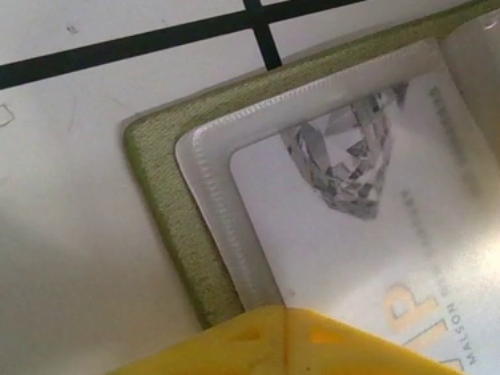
In the camera view, which way is the white card at (382, 248) from the open card holder at (162, 206): left or right?
right
With a forward move of 30 mm, do the fingertips end up beyond where they'd be level with the open card holder at (162, 206)?
yes
